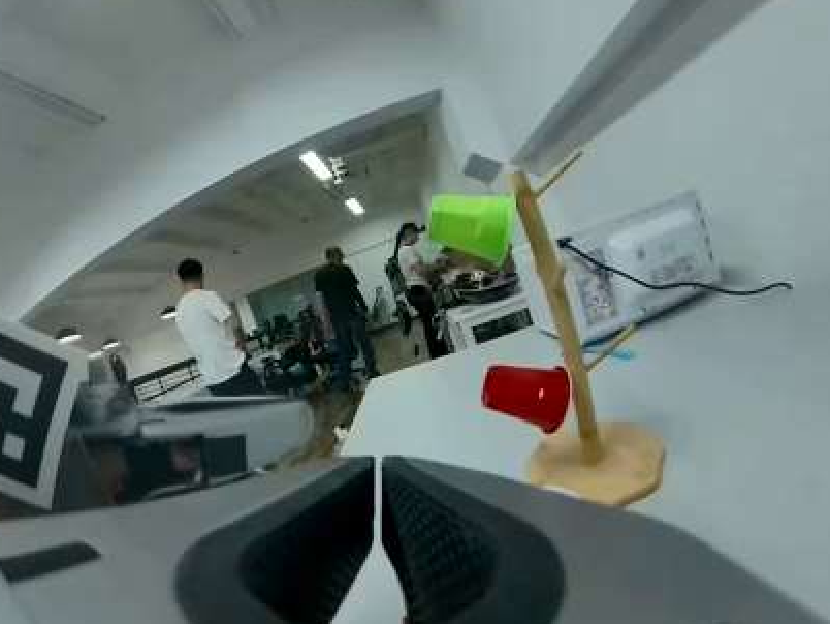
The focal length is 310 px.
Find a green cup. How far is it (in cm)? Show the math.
Position in the image: (463, 224)
Endpoints: (428, 230), (511, 230)
Size in pixels = 511 - 428 = 83 px
True size ≈ 7.7 cm
Distance from the camera = focal length × true size / size in pixels = 310 × 7.7 / 83 = 28.8 cm
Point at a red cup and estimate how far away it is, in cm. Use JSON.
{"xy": [537, 395], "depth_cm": 27.7}
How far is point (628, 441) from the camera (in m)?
0.28
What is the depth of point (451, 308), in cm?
188.0
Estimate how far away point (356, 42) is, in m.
1.80
